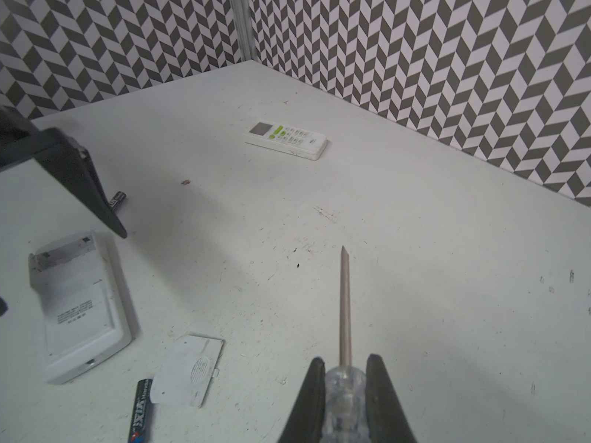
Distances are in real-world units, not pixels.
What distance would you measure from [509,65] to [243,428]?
20.77 inches

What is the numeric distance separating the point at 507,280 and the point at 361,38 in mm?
479

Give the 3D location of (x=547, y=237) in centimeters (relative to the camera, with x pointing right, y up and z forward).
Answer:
(33.4, -1.8, 27.4)

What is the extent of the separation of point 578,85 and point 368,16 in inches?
13.71

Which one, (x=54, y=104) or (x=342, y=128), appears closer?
(x=342, y=128)

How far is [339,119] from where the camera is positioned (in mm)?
525

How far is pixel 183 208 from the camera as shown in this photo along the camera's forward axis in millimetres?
362

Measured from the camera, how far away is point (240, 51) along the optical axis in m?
0.784

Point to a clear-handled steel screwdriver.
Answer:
[345,306]

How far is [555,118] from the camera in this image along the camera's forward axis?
0.307 metres

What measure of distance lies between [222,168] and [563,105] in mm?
509

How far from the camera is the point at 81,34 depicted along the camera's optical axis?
0.580 m

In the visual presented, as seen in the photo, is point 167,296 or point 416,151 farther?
point 416,151

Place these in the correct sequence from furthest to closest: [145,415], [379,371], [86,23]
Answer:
[86,23] → [145,415] → [379,371]

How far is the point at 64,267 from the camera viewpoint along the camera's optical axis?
29.2cm

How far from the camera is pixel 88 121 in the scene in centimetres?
54.2

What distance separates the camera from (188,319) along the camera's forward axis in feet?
0.839

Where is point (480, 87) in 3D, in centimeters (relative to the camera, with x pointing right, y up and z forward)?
(30.0, 20.6, 36.5)
